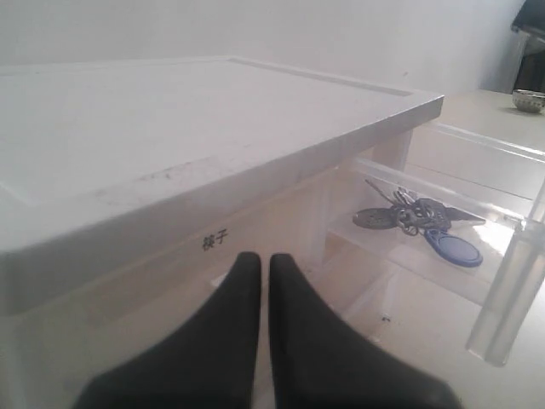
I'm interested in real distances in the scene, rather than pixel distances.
Say how far the point at column 173, row 352 is from the point at column 117, row 270.
Answer:
0.053 meters.
Range to the point at column 117, row 270?
Answer:
0.112 meters.
Out of the point at column 517, row 77 and the point at column 26, row 13, which one is the farther away?
Answer:
The point at column 517, row 77.
